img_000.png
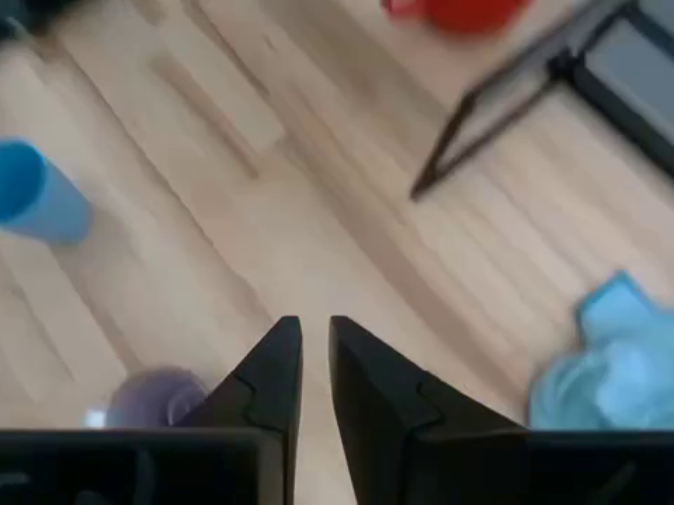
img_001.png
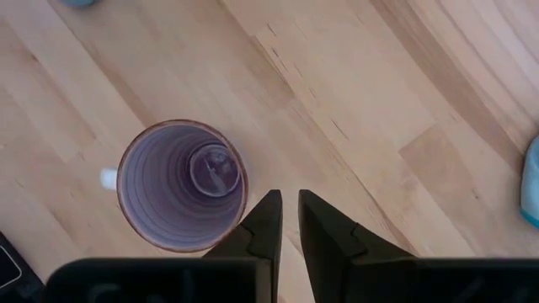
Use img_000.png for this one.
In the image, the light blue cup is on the left.
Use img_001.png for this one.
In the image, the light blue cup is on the right.
